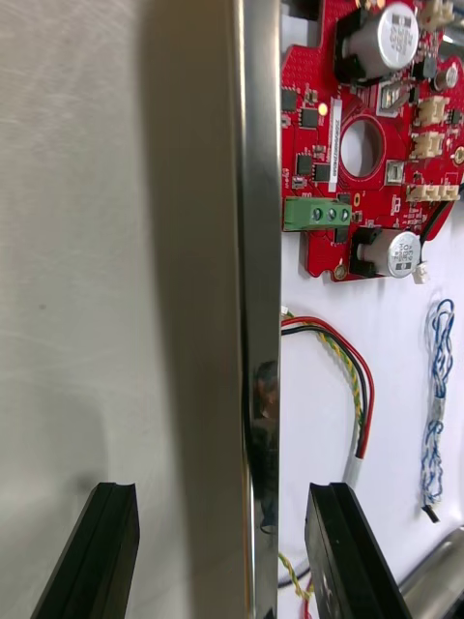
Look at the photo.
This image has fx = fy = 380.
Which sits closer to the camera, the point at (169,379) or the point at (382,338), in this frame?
point at (169,379)
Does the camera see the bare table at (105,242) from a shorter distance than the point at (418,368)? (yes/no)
yes
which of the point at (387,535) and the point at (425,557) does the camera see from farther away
point at (425,557)
